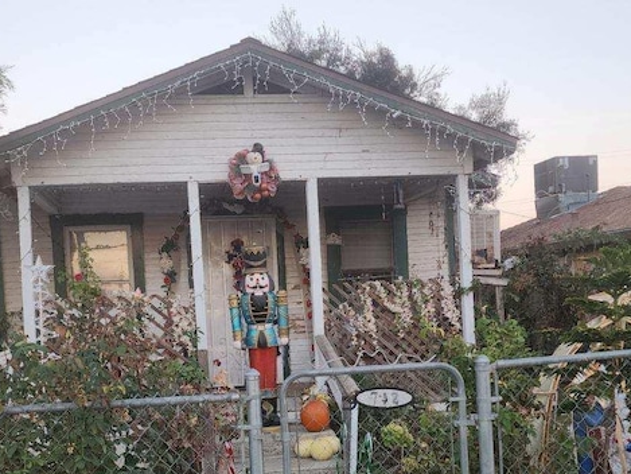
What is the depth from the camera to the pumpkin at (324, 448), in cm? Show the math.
Edges: (309, 448), (339, 448)
Real span across the view ≈ 30.9 cm
Span in pixels = 339 − 309 = 30 px
Focal length ≈ 610 px
Depth = focal length × real span ÷ span in pixels = 610 × 30.9 ÷ 30 = 628.3 cm
